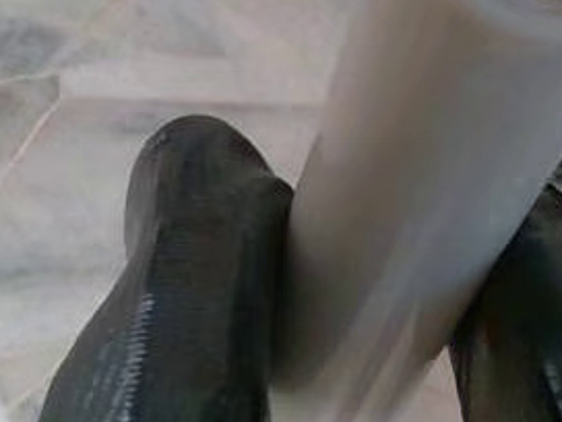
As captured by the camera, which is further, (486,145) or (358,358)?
(358,358)

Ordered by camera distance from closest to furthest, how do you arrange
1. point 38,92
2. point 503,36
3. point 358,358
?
point 503,36
point 358,358
point 38,92

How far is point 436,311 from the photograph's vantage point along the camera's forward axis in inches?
3.17

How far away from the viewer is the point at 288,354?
92 millimetres

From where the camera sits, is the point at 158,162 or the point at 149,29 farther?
the point at 149,29

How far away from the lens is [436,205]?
0.069m

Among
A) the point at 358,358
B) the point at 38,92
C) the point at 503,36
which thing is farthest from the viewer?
the point at 38,92

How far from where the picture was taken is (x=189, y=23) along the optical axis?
3.425 ft

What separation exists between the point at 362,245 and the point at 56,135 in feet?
2.915

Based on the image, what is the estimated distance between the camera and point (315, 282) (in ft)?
0.269

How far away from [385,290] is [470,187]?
0.015 metres

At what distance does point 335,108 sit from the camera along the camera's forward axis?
70 mm

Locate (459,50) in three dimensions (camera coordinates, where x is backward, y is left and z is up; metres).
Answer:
(-0.058, -0.013, 0.011)

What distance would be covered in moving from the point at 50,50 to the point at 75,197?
0.623ft

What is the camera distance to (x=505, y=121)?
0.062 m

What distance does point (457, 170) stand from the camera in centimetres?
6.6

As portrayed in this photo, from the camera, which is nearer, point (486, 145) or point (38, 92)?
point (486, 145)

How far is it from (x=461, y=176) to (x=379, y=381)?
0.033 meters

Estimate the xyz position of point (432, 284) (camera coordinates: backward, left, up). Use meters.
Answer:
(-0.077, -0.014, -0.007)

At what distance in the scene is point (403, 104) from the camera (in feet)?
0.207

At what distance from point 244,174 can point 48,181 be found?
84.8 cm

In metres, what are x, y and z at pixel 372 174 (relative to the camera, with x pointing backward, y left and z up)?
(-0.069, -0.008, 0.003)

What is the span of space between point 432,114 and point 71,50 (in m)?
0.964
